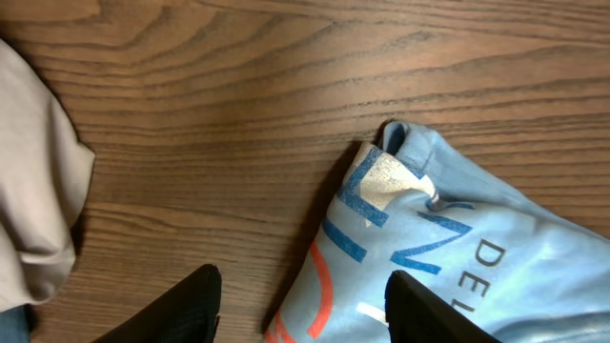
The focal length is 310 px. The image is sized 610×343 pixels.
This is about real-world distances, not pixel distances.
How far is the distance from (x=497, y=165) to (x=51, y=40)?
0.275 m

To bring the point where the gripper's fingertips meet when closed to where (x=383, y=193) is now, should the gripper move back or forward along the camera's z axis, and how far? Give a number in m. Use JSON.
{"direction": "forward", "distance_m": 0.078}

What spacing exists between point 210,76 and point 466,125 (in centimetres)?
15.5

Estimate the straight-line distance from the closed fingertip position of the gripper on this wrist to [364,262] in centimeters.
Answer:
8.7

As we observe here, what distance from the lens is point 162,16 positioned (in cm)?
17.1

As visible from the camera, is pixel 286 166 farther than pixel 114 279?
No

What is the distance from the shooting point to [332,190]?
0.198 m

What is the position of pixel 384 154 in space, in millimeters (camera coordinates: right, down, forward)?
(43, -10, 172)

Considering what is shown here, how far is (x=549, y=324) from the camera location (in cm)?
20.7

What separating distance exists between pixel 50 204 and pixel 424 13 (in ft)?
0.776

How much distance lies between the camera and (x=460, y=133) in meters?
0.187

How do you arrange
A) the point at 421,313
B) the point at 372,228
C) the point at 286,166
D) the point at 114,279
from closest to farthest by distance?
the point at 421,313
the point at 372,228
the point at 286,166
the point at 114,279

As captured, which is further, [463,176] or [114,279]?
[114,279]

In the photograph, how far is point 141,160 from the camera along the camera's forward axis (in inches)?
7.62

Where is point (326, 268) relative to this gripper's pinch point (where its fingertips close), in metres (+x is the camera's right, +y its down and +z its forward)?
(0.013, 0.022, 0.084)

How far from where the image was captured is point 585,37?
0.172 meters

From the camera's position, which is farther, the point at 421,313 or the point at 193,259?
the point at 193,259

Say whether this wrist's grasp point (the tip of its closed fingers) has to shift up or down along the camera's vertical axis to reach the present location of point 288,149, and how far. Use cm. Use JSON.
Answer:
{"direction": "up", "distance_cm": 4.8}

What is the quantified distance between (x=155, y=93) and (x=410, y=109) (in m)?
0.151

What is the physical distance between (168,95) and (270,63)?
0.209 feet

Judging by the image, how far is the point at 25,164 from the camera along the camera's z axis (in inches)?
6.58

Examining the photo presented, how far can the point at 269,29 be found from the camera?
17.3 centimetres

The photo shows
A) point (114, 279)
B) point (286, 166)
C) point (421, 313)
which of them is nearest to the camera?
point (421, 313)

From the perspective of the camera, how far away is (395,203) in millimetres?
172

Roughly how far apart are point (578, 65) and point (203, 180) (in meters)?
0.232

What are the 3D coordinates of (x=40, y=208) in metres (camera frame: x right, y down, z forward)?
(-0.150, 0.020, 0.173)

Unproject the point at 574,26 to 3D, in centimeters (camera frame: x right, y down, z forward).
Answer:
(14.9, -8.2, 17.1)
